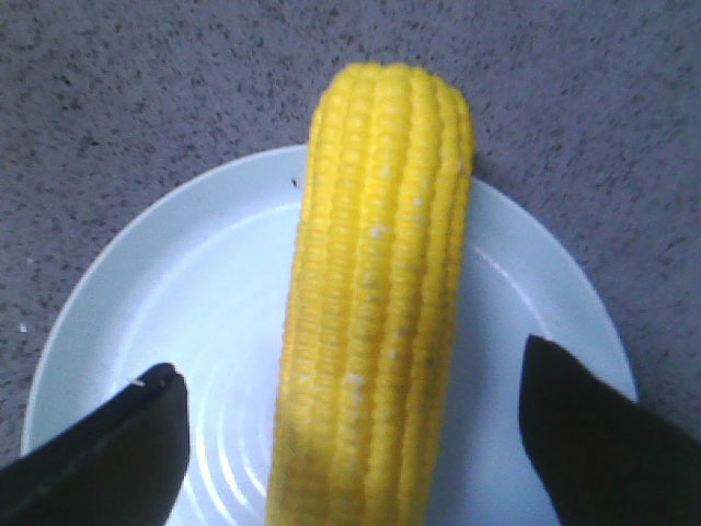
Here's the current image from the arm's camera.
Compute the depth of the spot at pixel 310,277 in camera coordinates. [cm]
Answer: around 14.0 cm
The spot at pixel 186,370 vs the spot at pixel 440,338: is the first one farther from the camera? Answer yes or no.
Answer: yes
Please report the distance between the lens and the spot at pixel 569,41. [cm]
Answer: around 21.8 cm
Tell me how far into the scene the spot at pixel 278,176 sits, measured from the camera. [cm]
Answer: around 19.5 cm
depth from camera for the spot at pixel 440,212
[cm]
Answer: around 13.8 cm
